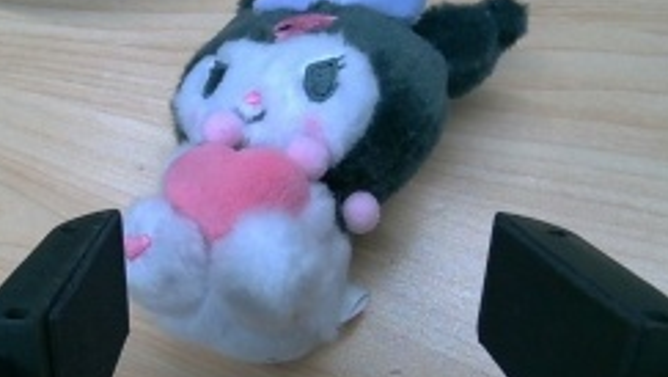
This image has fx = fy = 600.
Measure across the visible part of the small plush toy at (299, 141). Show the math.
True size ≈ 6.3 cm
Opposite edges: (185, 75), (392, 195)
Size in the image = √((392 − 185)² + (195 − 75)²) = 239 px
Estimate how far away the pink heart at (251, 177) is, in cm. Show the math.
True size ≈ 2.8 cm
Opposite edges: (175, 204), (295, 162)
Size in the image = √((295 − 175)² + (204 − 162)²) = 127 px
Depth = focal length × true size ÷ size in the image = 600 × 2.8 ÷ 127 = 13.2 cm
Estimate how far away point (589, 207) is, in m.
0.17
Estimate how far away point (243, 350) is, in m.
0.14
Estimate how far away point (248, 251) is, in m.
0.12
